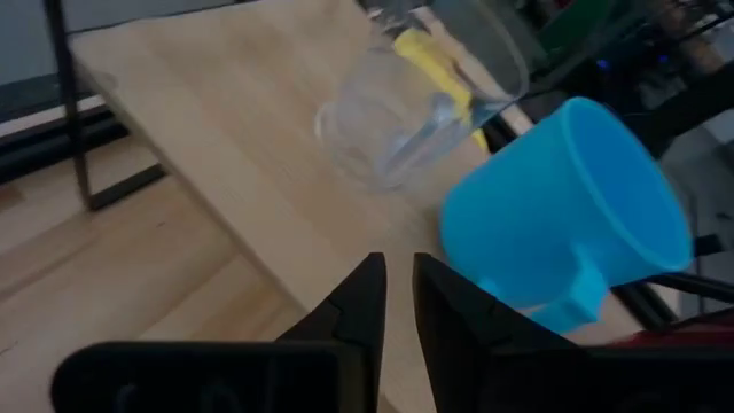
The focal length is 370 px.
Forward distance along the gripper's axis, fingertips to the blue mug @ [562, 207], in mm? 43 millimeters
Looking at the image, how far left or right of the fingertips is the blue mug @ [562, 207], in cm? Right: 6.7 centimeters
